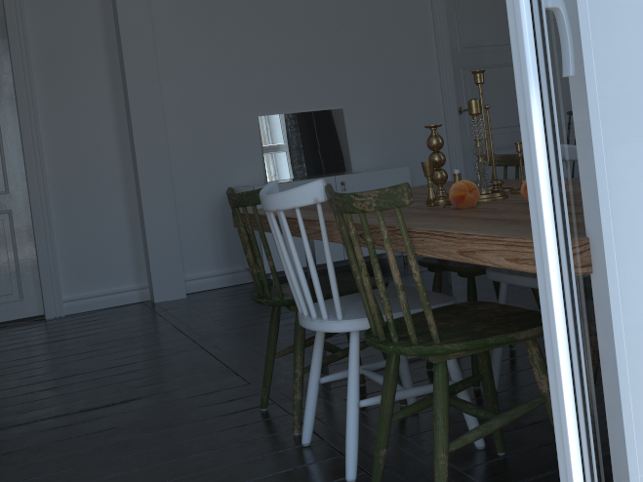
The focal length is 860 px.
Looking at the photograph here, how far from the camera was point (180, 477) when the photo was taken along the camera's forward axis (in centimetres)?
267

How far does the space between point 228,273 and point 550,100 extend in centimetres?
972

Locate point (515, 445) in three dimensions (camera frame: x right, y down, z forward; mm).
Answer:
(567, 594, 2522)

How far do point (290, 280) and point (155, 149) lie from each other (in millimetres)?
3741

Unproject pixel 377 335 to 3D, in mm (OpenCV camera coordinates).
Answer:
(140, 234, 2165)

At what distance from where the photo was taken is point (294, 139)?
21.7 feet

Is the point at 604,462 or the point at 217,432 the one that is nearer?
the point at 217,432

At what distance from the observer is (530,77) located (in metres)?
1.22

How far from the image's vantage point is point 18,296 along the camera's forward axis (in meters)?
6.11

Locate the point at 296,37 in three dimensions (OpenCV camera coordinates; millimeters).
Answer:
(-198, -1581, 6612)

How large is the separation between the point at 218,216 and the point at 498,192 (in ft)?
13.7

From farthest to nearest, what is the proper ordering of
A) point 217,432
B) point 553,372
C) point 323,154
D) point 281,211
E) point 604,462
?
point 604,462 > point 323,154 > point 217,432 > point 281,211 > point 553,372

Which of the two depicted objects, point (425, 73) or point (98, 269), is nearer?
point (98, 269)

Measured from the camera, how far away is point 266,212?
2572mm

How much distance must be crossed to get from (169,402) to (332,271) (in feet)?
4.60

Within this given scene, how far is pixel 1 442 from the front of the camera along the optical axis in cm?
330

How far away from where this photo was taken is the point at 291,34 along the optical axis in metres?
6.60

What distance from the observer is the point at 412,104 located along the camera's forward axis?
6984 millimetres

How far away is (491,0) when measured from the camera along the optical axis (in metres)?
7.25

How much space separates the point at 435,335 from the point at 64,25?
484cm

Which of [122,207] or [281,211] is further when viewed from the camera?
[122,207]

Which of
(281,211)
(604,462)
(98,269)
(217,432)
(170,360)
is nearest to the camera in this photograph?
(281,211)

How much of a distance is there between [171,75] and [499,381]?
3.98 meters
